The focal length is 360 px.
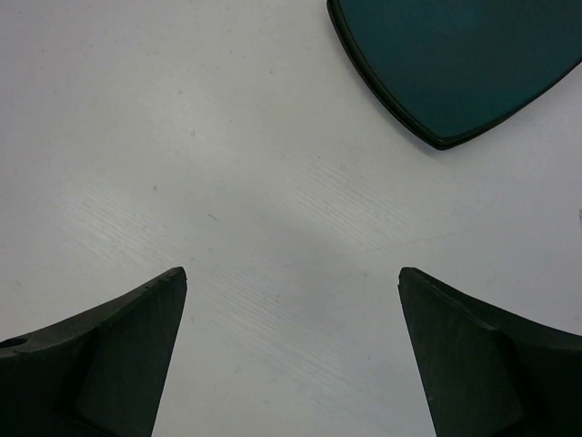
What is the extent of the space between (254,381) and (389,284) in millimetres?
155

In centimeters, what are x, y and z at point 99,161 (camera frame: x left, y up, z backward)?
(19.0, 5.8, -34.4)

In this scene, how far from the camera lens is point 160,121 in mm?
341

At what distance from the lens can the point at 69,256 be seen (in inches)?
13.58

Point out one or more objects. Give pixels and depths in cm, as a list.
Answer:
- dark teal plate [455,64]: 30.5 cm

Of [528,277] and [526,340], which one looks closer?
[526,340]

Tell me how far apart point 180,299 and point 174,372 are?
236 millimetres

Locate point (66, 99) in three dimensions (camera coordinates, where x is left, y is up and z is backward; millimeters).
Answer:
(224, 119, -346)

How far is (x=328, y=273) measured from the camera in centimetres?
33.1

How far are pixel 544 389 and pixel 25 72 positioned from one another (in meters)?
0.458

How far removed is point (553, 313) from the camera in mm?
319

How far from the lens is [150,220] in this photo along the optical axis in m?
0.341

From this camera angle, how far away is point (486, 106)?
30.1cm

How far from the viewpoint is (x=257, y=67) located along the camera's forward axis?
336mm

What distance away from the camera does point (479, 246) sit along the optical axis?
0.323m

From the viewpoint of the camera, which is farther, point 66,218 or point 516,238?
point 66,218

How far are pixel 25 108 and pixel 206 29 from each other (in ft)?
0.643
